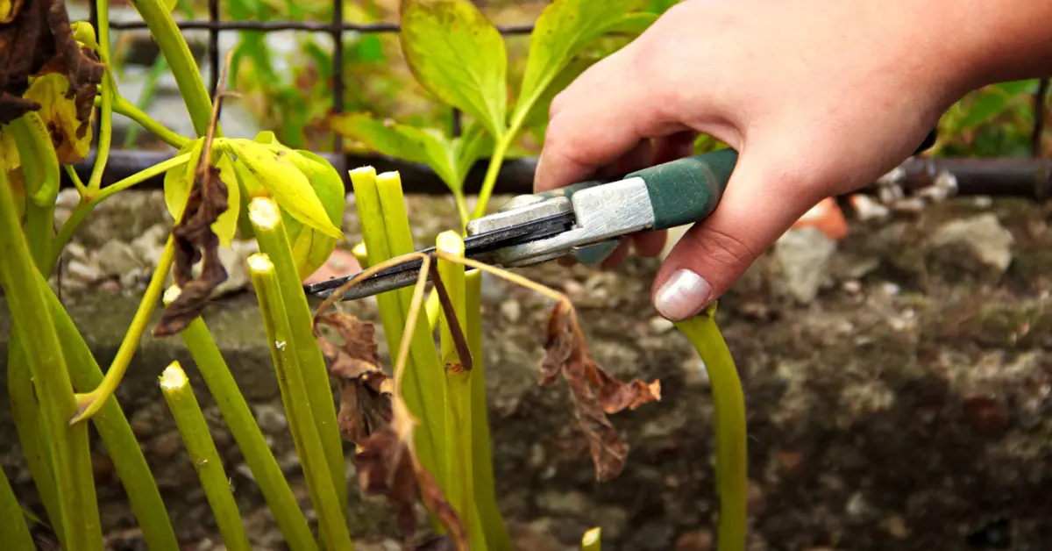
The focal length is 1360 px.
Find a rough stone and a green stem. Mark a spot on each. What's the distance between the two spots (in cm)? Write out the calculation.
Rough stone: at (804, 261), depth ~ 62.1 cm
Green stem: at (302, 336), depth ~ 38.7 cm
Difference across the image ~ 19.3 cm
Depth difference = 62.1 - 38.7 = 23.4 cm
Total distance = sqrt(difference across the image**2 + depth difference**2) = sqrt(19.3**2 + 23.4**2) = 30.3 cm
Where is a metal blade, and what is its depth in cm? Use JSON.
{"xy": [470, 251], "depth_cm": 40.2}
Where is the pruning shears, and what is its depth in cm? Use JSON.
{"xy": [575, 219], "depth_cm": 41.1}
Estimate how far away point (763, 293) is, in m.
0.612
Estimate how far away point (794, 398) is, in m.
0.555
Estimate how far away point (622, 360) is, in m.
0.563
